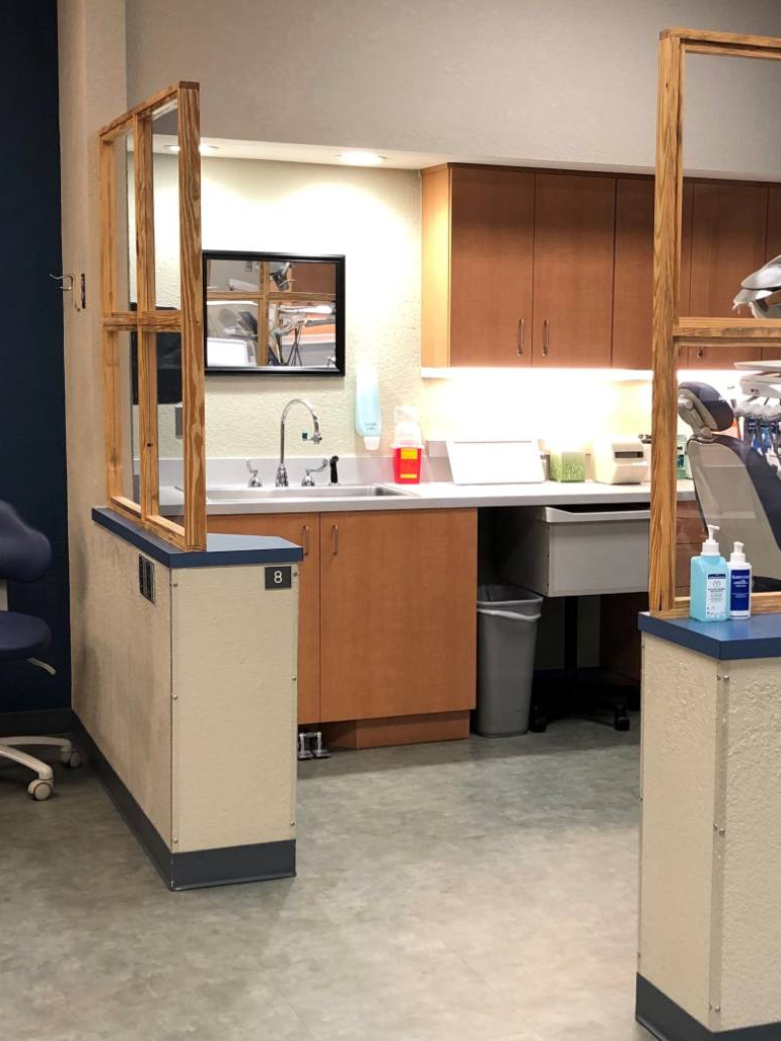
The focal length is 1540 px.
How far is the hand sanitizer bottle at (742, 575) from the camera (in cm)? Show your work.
Edge pixels: (739, 541), (740, 619)
Actual size ≈ 14.9 cm
Size in the image = √((740 - 739)² + (619 - 541)²) = 78 px
Depth = focal length · actual size / size in the image = 1540 · 14.9 / 78 = 294.2 cm
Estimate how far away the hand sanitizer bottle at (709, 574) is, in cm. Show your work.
Edge pixels: (709, 526), (709, 622)
Actual size ≈ 18.4 cm
Size in the image = 622 - 526 = 96 px
Depth = focal length · actual size / size in the image = 1540 · 18.4 / 96 = 295.2 cm
